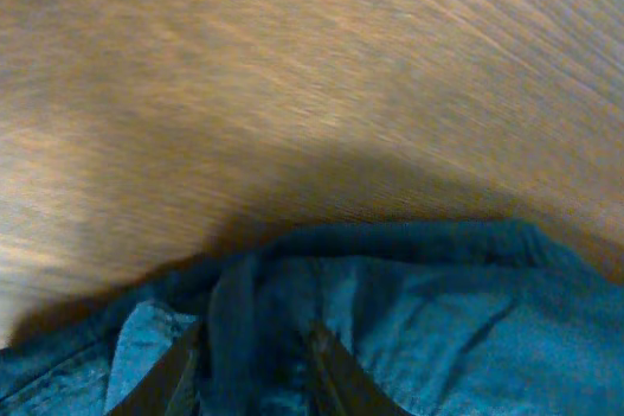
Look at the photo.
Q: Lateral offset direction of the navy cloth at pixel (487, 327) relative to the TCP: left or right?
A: Right
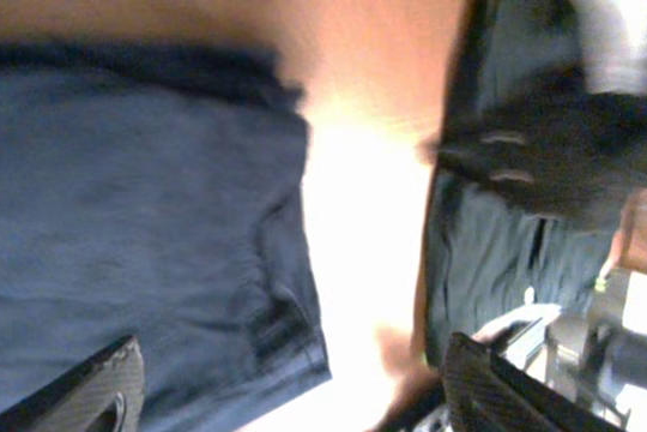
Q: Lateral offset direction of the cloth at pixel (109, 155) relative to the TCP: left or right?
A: Left
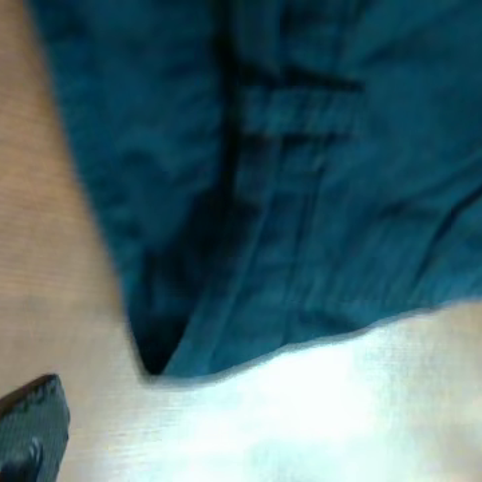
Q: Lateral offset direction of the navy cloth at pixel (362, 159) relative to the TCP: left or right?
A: Right
